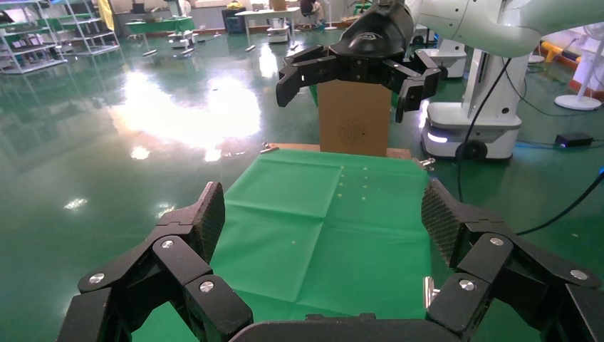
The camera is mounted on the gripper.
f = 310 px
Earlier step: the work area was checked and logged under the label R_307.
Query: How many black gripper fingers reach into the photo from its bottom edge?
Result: Two
Query: What's nearer the camera in this picture, the point at (321,301) or the cardboard box at (354,127)?
Result: the point at (321,301)
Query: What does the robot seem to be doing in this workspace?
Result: Getting ready to handle something on the work surface
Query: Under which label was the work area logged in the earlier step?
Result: The work area was logged under the label R_307.
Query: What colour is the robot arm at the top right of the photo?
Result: The robot arm is white.
